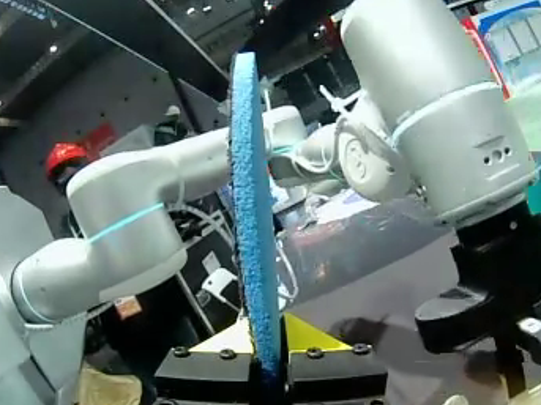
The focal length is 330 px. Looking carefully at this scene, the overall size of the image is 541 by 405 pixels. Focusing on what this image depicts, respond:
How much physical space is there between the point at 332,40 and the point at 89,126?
6048 mm

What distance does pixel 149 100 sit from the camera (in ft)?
22.88

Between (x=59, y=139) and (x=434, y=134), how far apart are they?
8139 millimetres

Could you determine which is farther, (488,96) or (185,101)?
(185,101)

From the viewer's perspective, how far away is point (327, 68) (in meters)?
7.51

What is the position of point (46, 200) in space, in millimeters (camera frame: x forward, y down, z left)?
(6314, -11, 5033)

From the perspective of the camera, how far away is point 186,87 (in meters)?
7.47

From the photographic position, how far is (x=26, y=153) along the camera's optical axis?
20.495 ft

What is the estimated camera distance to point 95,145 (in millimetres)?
6678

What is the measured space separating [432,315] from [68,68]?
26.597 feet

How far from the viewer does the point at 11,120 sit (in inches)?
242.27

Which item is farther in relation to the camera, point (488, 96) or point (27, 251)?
point (27, 251)

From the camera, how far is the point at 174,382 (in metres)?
0.08

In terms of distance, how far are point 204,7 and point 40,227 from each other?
7.41 meters

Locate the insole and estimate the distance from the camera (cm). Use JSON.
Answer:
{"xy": [245, 196], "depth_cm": 8.7}

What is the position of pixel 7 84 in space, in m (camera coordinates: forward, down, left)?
(5.225, -2.520, 5.699)

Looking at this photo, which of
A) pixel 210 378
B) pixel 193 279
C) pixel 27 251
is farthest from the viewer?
pixel 193 279

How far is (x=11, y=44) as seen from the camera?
4496mm
